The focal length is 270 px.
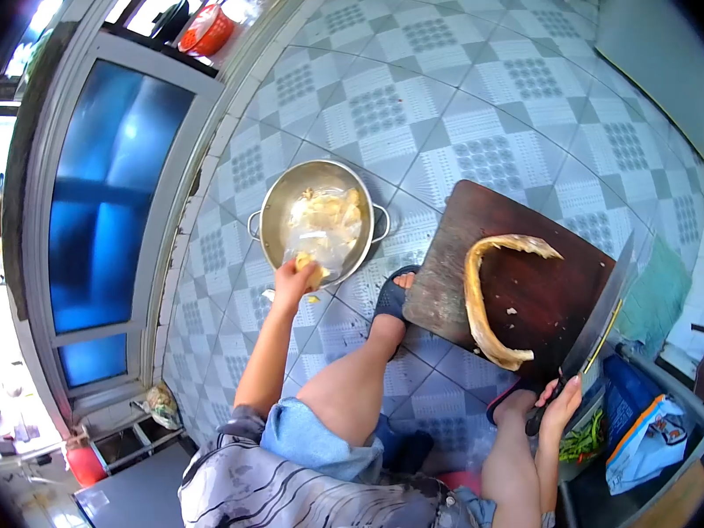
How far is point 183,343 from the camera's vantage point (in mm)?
973

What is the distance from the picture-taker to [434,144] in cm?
57.0

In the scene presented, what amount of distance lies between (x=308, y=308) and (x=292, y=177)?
0.34 meters

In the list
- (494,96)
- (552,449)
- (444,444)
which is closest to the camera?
(552,449)

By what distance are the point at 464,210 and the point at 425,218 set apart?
192mm

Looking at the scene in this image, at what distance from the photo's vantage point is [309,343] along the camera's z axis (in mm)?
718

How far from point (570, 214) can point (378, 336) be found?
0.51 m

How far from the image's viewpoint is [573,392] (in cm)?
27.0

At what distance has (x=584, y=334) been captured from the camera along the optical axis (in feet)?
0.96

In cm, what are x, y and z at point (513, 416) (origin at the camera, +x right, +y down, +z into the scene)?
(32.3, 30.4, 40.7)

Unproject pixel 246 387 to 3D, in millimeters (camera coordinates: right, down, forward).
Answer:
(-174, 201, 386)

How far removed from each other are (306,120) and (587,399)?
3.543 ft

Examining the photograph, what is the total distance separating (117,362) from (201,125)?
118.5 centimetres

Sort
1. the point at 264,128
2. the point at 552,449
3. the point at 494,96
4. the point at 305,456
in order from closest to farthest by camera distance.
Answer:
the point at 305,456 < the point at 552,449 < the point at 494,96 < the point at 264,128

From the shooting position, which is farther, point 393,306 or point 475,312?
point 393,306

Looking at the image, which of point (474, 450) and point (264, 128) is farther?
point (264, 128)

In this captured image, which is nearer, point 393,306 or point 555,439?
point 555,439

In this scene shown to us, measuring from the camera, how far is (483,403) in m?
0.55

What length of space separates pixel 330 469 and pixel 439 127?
0.67m

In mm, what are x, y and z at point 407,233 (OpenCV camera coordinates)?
(126, -71, 611)

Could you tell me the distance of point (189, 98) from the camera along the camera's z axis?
608mm

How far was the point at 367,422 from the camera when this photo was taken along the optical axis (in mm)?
289

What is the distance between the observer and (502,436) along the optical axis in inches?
14.45
